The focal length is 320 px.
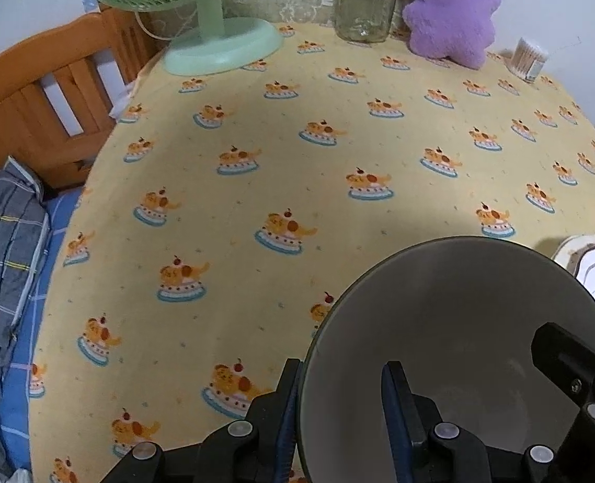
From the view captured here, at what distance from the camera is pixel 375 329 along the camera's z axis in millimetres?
114

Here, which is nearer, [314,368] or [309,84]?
[314,368]

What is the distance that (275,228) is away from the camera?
0.240m

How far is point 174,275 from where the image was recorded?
22.3 cm

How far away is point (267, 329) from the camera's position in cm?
20.2

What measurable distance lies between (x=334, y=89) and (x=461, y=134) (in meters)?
0.149

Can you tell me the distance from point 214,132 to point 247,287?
16.9 centimetres

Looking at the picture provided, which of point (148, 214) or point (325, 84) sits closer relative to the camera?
point (148, 214)

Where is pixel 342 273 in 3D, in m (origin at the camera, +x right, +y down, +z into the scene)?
(0.031, 0.022, 0.220)

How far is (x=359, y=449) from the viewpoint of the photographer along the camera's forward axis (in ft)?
0.326

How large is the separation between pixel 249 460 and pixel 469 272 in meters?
0.100

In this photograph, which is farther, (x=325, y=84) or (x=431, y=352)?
(x=325, y=84)

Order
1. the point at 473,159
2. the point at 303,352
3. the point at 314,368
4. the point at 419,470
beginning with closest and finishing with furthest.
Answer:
the point at 419,470, the point at 314,368, the point at 303,352, the point at 473,159

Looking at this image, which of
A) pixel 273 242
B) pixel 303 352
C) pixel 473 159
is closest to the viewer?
pixel 303 352

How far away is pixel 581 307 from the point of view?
0.082m

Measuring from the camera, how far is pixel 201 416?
0.173 meters

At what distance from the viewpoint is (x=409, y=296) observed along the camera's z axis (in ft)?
0.379

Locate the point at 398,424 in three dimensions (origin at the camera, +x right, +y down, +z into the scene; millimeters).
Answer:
(25, 46, 69)

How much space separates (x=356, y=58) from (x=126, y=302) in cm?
38.8

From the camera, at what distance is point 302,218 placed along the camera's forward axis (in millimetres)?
244

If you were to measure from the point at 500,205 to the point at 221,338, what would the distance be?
259 mm

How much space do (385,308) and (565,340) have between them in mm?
68

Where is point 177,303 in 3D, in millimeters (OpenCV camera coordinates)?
(-85, 41, 212)
